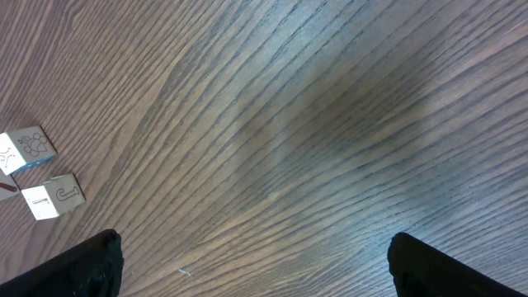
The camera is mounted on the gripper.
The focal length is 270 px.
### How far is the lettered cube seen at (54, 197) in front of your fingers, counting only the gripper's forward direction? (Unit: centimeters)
about 12.1 cm

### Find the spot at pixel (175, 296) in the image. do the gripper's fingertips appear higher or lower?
higher

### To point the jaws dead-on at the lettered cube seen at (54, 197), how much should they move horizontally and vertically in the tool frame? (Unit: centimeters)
18.3 cm to the left; 6.6 cm down

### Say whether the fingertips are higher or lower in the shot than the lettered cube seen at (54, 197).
lower

